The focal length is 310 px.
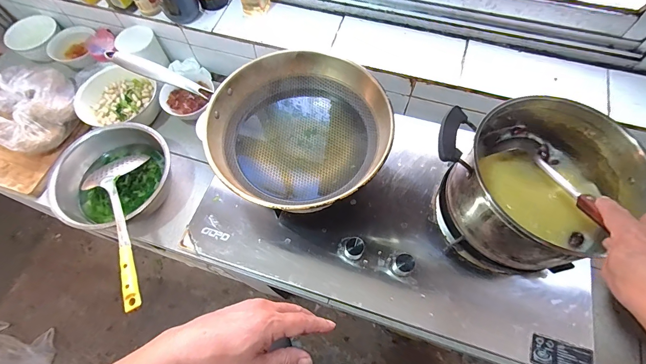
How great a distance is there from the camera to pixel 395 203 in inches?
24.86

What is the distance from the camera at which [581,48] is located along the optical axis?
66.9 centimetres

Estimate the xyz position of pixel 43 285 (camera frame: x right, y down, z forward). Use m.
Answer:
(-1.202, 0.443, 1.347)

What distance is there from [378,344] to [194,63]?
123.8 cm

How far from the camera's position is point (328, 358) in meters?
1.283

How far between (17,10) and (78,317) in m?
1.161

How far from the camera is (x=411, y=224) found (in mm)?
614

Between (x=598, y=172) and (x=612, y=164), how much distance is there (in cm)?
3.2

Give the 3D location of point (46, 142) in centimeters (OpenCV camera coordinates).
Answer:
(-64.7, -9.1, 73.3)

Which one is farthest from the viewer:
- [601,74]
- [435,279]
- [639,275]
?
[601,74]

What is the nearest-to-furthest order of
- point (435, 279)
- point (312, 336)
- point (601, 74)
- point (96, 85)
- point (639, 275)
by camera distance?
1. point (639, 275)
2. point (435, 279)
3. point (601, 74)
4. point (96, 85)
5. point (312, 336)

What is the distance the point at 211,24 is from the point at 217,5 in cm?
4.8

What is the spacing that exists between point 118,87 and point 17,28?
355mm

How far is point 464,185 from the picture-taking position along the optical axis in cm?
48.6

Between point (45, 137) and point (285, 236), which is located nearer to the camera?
point (285, 236)

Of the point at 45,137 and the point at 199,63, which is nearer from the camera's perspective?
the point at 45,137

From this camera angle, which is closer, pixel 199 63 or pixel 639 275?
pixel 639 275

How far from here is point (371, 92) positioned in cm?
55.1

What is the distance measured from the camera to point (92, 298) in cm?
134.7

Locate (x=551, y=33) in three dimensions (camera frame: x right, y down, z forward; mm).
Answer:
(484, -314, 663)

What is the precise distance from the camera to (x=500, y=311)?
0.540 metres

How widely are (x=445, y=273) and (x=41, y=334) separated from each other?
1.640 metres

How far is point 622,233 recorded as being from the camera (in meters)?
0.310
